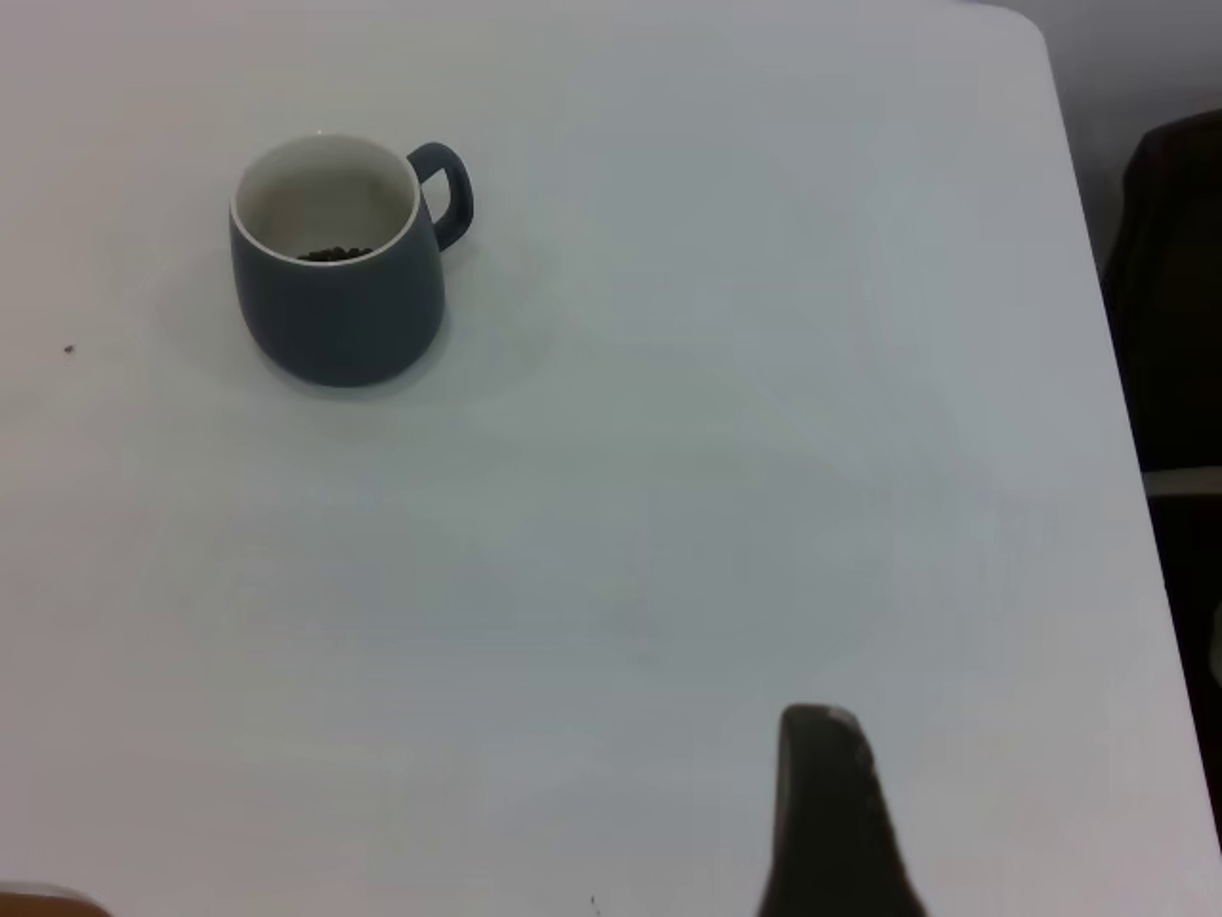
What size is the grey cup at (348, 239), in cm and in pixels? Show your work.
Actual size ~ 11.0 cm
Edges: (336, 387), (357, 137)
Size in pixels = sqrt((357 - 336)**2 + (387 - 137)**2) = 251 px
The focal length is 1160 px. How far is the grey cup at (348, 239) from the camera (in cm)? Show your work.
Distance from the camera = focal length * actual size / size in pixels = 1160 * 11.0 / 251 = 50.8 cm
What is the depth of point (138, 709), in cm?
45.7
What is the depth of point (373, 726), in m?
0.457
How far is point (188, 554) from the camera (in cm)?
49.0
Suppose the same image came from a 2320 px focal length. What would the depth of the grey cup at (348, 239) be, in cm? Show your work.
Distance from the camera = focal length * actual size / size in pixels = 2320 * 11.0 / 251 = 101.7 cm
